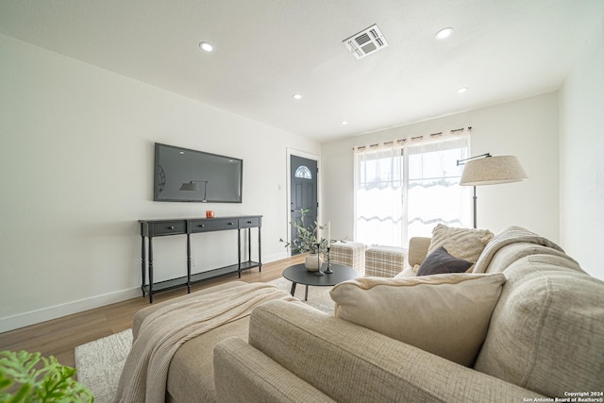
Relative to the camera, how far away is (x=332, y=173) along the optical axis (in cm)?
519

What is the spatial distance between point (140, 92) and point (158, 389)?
3000 mm

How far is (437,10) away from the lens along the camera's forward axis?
1.71 m

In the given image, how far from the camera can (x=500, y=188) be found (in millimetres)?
3316

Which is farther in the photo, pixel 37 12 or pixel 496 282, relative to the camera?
pixel 37 12

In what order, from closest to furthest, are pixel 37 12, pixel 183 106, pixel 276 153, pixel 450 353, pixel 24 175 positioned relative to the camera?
pixel 450 353 → pixel 37 12 → pixel 24 175 → pixel 183 106 → pixel 276 153

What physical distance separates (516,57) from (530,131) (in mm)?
1377

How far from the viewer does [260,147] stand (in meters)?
4.07

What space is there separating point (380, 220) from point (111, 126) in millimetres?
4260

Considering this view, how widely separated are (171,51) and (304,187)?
130 inches

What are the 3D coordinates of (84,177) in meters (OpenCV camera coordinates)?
(-2.24, -0.24, 2.35)

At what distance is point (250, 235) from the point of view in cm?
375

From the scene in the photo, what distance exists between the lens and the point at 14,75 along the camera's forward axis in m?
2.02

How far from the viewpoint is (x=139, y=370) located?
1.05 metres

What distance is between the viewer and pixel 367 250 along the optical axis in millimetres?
2811

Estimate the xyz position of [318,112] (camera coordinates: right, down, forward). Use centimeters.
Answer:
(26, -141, 361)

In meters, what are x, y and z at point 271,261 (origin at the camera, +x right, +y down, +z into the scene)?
(-0.56, 1.11, 4.19)

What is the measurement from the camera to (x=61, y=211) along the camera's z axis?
7.30 feet

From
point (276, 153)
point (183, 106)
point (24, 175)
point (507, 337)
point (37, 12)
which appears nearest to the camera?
point (507, 337)

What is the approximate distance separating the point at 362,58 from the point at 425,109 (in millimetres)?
1774

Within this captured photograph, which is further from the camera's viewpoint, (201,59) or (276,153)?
(276,153)

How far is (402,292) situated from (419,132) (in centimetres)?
405

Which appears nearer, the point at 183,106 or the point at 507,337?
the point at 507,337
